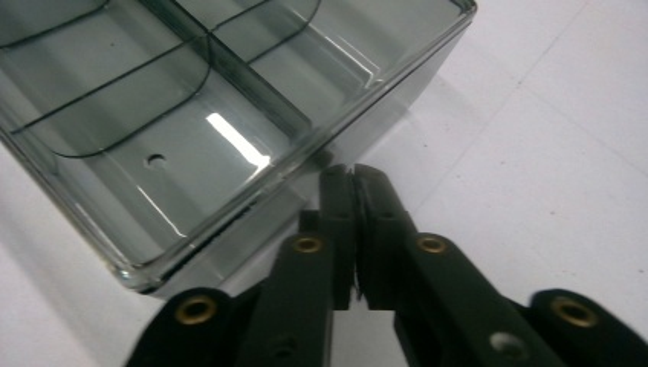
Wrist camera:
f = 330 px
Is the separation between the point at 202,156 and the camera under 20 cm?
yes

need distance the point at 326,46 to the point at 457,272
approximately 121 mm

